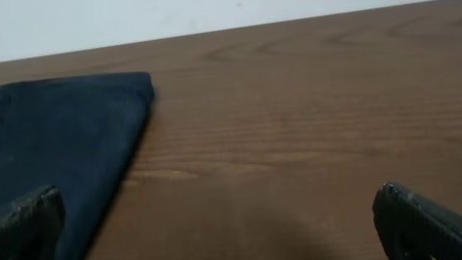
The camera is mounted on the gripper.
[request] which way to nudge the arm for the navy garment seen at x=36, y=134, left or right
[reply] Confirmed: left.
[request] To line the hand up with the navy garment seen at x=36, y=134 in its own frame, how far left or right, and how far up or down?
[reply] Shift 7.8in to the left and 5.2in down.
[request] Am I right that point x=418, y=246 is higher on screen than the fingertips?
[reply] No.
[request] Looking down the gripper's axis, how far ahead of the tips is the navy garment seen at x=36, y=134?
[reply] That'd be 8.8in.
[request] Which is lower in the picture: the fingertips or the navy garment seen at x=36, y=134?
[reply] The fingertips are lower in the picture.
